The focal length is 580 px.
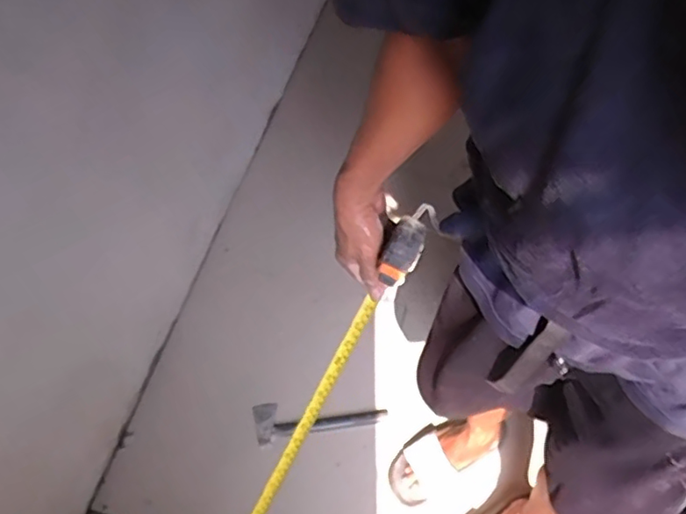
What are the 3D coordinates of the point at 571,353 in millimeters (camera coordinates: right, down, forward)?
(215, 91, 543)

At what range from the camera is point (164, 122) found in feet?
4.134

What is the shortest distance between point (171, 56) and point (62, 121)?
314mm

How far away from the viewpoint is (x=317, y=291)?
55.04 inches

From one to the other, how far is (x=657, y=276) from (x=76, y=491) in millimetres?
1145

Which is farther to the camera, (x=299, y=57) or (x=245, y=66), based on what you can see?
(x=299, y=57)

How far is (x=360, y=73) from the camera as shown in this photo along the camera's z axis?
5.294ft

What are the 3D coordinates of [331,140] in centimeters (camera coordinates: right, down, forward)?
(-3.2, -32.0, 161.0)

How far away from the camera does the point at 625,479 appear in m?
0.601

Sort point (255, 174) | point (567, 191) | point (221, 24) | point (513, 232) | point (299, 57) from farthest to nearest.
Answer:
1. point (299, 57)
2. point (255, 174)
3. point (221, 24)
4. point (513, 232)
5. point (567, 191)

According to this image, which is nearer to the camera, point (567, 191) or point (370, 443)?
point (567, 191)

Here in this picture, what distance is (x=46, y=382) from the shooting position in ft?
3.315

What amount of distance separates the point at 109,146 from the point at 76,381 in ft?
1.464

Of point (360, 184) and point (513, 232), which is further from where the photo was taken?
point (360, 184)

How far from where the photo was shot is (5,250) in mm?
939

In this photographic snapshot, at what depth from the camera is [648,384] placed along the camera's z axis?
51.5 cm

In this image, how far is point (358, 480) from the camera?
1.182 meters

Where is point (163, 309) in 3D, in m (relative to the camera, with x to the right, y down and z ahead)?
(-0.405, 0.118, 1.321)

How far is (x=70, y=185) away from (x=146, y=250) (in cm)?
25.1

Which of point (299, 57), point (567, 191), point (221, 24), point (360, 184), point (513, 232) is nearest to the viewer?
point (567, 191)

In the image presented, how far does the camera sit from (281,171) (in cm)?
159.0

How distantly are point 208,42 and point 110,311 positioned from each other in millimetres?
630

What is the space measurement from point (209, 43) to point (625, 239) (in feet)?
3.962
